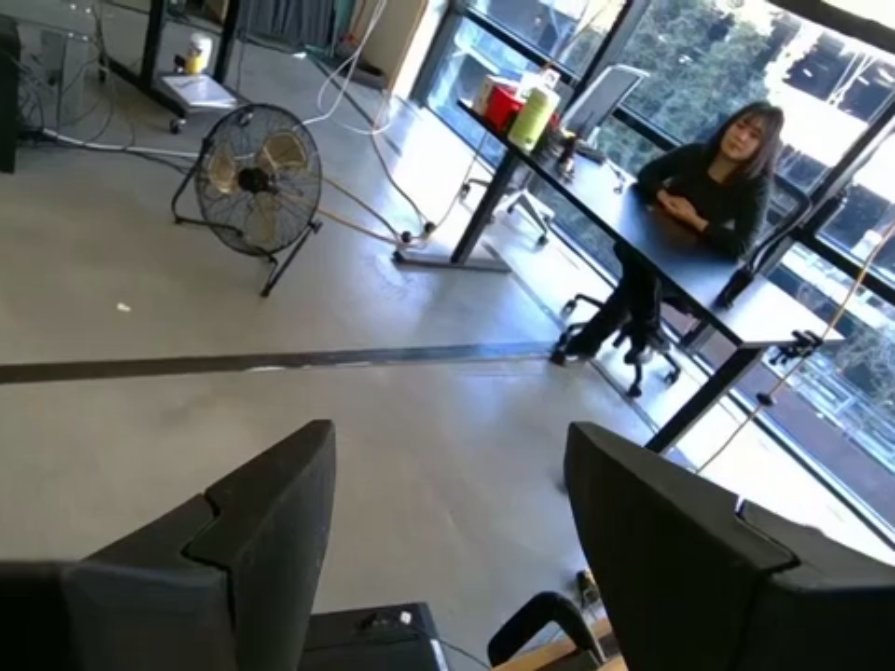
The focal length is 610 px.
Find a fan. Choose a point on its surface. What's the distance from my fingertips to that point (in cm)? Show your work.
Where the fingertips would meet: pixel (449, 446), depth ~ 11.0 cm
Fan: pixel (252, 176), depth ~ 221.6 cm
Forward = object depth - fingertip depth = 221.6 - 11.0 = 210.6 cm
Right of the fingertips ~ -52.8 cm
Down from the fingertips ~ -62.7 cm
Total distance = sqrt(forward**2 + right**2 + down**2) = sqrt(210.6**2 + (-52.8)**2 + (-62.7)**2) = 226.0 cm
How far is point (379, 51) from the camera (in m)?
4.798
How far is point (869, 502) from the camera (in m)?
2.764
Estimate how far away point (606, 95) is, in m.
3.401
